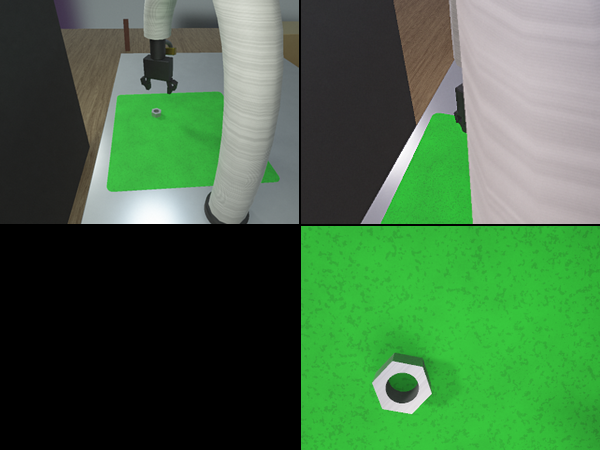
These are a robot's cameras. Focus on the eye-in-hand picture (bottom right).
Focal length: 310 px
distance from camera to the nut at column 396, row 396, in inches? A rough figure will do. Approximately 8 inches
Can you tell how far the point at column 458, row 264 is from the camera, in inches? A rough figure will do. Approximately 7 inches
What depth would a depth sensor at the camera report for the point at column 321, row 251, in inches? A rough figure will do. Approximately 7 inches
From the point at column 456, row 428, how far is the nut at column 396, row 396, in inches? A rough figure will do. Approximately 2 inches
